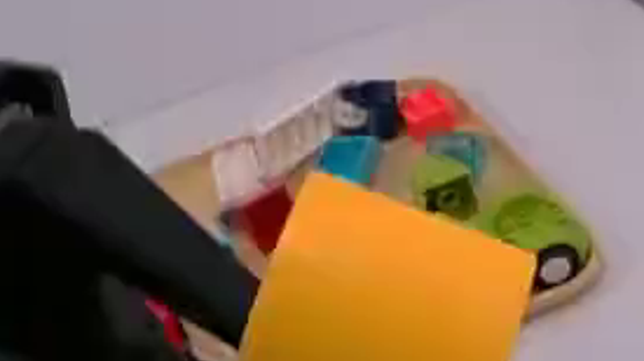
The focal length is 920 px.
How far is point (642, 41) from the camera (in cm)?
68.8
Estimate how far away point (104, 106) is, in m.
0.803
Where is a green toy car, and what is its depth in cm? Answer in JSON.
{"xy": [535, 223], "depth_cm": 49.2}
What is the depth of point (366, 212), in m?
0.114
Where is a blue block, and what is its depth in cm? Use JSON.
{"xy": [352, 155], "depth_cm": 60.9}
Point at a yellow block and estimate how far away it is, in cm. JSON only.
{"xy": [389, 308], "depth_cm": 10.7}
